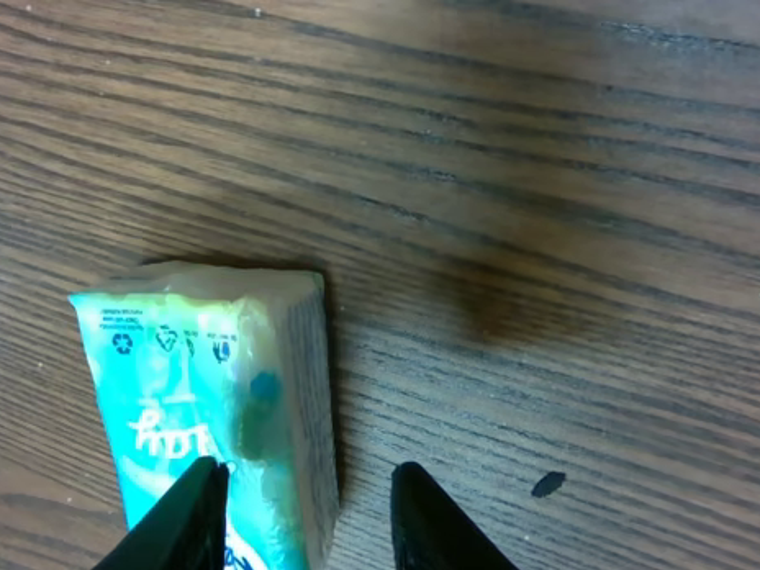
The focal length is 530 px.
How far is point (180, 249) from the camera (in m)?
0.13
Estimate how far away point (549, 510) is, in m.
0.12
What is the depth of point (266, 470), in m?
0.11
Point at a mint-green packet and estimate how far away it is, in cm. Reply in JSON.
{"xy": [203, 334], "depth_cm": 10.3}
